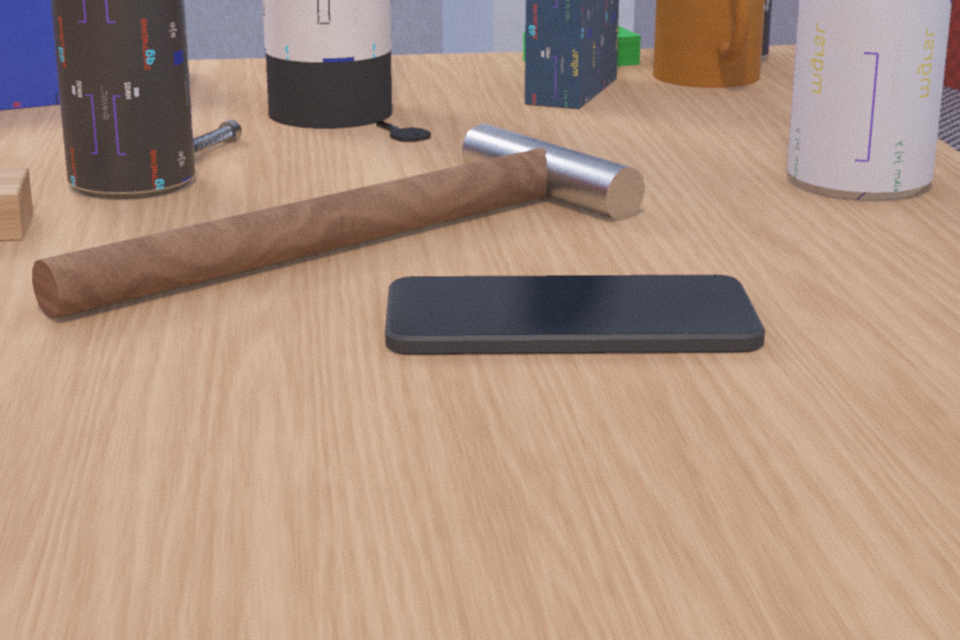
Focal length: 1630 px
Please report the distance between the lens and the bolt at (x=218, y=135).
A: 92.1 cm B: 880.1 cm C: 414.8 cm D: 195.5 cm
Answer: A
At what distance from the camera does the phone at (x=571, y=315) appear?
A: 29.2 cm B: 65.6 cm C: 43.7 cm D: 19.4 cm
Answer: B
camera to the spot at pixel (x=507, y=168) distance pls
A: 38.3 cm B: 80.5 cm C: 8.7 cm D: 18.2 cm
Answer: B
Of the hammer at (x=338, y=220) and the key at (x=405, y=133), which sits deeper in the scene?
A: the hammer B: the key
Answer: B
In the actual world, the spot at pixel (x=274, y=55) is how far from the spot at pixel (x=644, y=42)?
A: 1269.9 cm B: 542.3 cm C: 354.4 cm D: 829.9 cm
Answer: C
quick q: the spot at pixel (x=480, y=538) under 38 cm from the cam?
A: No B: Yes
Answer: A
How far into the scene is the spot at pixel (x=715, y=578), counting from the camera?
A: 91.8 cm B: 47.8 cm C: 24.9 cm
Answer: B
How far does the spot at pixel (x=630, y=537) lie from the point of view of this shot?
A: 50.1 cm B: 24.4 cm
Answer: A
